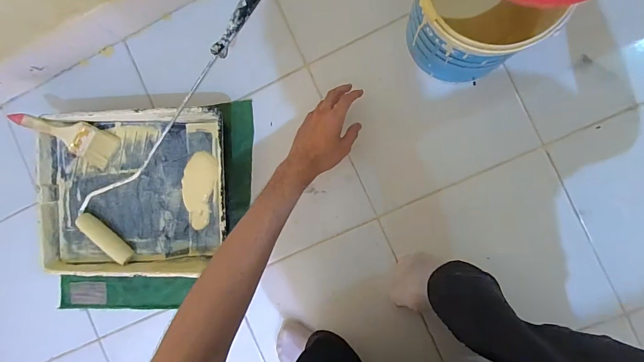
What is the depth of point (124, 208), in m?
0.57
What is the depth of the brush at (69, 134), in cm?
59.5
